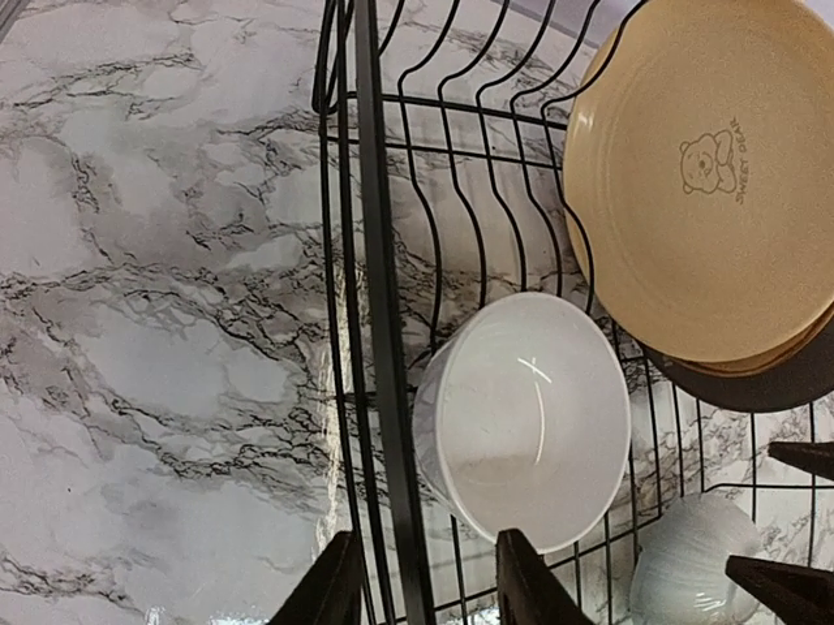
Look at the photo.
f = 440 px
(1) Which would be closer to the fingertips, the white bowl at (523,417) or the pale yellow plate at (699,149)?
Solution: The white bowl
(2) Would the gripper have to move left or right to meet the dark plate at (800,380)?
Solution: Right
